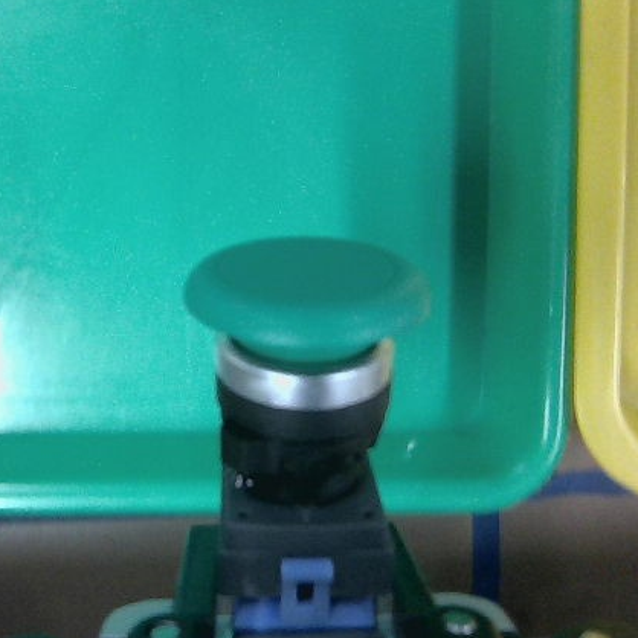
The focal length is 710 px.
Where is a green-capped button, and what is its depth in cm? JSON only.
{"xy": [298, 299], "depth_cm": 11.8}
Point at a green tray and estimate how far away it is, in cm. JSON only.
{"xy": [26, 132], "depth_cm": 24.4}
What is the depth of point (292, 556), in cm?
12.0
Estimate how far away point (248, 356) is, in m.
0.120
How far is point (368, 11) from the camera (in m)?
0.238
